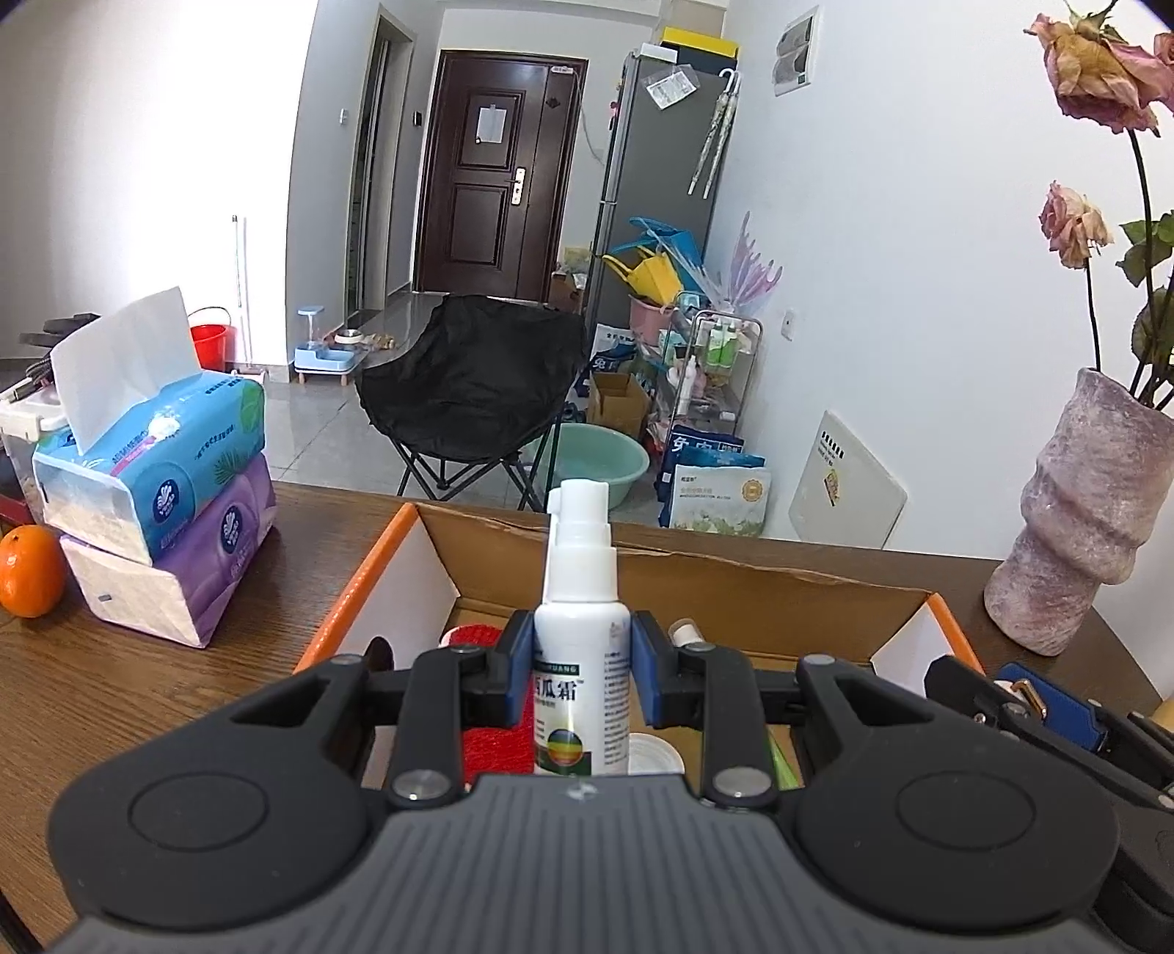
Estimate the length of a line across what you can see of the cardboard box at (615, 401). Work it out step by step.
Real size ≈ 23.3 cm
Endpoints: (589, 394), (647, 410)
Size in the image = sqrt((647 - 589)^2 + (410 - 394)^2) = 60 px
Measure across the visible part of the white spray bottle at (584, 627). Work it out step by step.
Real size ≈ 2.4 cm
Endpoints: (536, 627), (629, 627)
Size in the image = 629 - 536 = 93 px
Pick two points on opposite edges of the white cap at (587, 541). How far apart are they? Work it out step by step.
Real size ≈ 1.6 cm
Endpoints: (550, 541), (610, 541)
Size in the image = 610 - 550 = 60 px
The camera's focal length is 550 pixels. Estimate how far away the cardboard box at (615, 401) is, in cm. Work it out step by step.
Distance from the camera = focal length * real size / size in the image = 550 * 23.3 / 60 = 213.6 cm
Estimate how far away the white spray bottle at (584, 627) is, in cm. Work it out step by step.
Distance from the camera = focal length * real size / size in the image = 550 * 2.4 / 93 = 14.2 cm
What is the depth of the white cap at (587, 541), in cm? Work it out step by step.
Distance from the camera = focal length * real size / size in the image = 550 * 1.6 / 60 = 14.7 cm
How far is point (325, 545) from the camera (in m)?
0.358
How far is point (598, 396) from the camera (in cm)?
211.5
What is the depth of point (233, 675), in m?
0.246
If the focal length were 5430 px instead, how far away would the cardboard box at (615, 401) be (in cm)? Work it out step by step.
Distance from the camera = focal length * real size / size in the image = 5430 * 23.3 / 60 = 2108.7 cm
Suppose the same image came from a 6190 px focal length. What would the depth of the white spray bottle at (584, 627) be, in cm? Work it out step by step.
Distance from the camera = focal length * real size / size in the image = 6190 * 2.4 / 93 = 159.7 cm
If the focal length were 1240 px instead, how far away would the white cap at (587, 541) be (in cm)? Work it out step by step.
Distance from the camera = focal length * real size / size in the image = 1240 * 1.6 / 60 = 33.1 cm
